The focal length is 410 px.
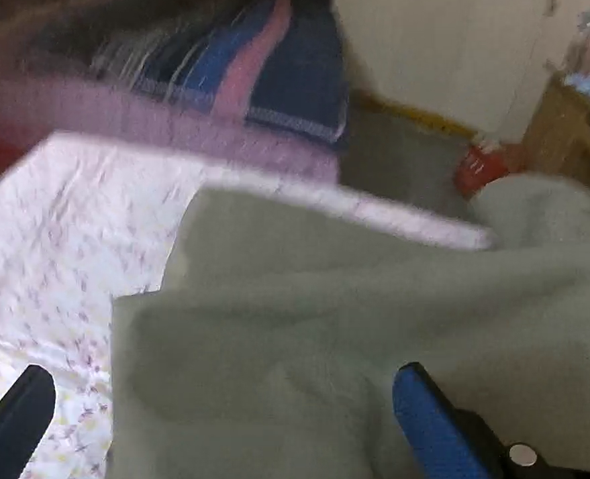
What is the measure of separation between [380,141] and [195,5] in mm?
1129

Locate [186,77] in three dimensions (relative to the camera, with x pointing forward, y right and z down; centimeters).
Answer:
(98.2, -26.4, -42.0)

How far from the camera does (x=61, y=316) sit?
17.6 centimetres

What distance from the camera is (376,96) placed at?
2.373 meters

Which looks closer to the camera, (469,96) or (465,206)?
(465,206)

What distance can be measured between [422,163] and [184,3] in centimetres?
137.1

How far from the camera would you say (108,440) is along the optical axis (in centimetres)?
14.1

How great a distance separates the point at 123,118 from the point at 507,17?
218.8 cm

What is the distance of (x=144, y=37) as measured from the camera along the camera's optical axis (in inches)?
42.14

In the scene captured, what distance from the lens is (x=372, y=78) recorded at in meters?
2.307

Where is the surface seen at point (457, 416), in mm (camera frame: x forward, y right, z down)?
(84, 39, 39)

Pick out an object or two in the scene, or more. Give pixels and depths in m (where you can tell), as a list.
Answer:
- pink floral sheet (6, 280): 0.182 m
- large grey garment (321, 334)

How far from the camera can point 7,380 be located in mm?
144

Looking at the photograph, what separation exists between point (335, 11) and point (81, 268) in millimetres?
2304

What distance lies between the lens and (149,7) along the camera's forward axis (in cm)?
140.5

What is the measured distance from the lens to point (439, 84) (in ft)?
7.452

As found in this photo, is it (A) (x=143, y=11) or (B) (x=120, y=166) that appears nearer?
(B) (x=120, y=166)

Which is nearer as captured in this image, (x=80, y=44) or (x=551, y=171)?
(x=80, y=44)
